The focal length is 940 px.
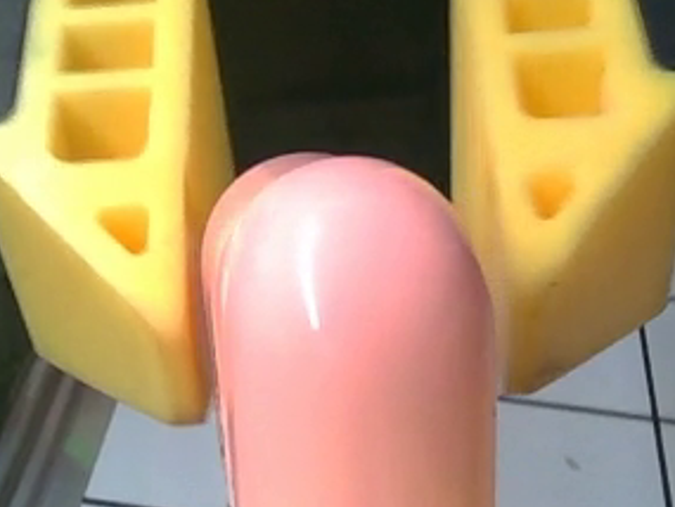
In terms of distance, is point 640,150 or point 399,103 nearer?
point 640,150

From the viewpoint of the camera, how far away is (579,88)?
0.345 ft

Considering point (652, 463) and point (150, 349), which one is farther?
point (652, 463)

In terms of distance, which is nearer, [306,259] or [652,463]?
[306,259]

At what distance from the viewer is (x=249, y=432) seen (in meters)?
0.071

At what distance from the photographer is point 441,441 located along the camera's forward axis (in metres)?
0.068

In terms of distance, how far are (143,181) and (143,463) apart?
0.413 metres

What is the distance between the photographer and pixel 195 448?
1.614ft

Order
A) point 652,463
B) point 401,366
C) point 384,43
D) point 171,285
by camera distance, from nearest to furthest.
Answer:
point 401,366 → point 171,285 → point 384,43 → point 652,463

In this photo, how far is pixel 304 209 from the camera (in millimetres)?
69

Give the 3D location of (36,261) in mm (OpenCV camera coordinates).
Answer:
(-32, 1, 99)

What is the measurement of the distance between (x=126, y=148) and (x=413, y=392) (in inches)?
2.12

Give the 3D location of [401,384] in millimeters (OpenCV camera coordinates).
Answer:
(5, 9, 66)

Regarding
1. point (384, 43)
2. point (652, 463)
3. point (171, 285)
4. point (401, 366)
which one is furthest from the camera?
point (652, 463)

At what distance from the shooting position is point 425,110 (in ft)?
0.512

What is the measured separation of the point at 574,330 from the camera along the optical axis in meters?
0.093

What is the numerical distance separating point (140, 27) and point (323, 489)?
2.54 inches

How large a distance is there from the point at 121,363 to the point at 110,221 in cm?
1.5

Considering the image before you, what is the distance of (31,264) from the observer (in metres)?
0.100

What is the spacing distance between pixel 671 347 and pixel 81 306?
52.8 cm

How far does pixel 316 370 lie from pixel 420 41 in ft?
0.312

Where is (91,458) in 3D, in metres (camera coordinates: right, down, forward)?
(-0.127, 0.106, 0.484)

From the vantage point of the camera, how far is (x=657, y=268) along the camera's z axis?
3.97 inches
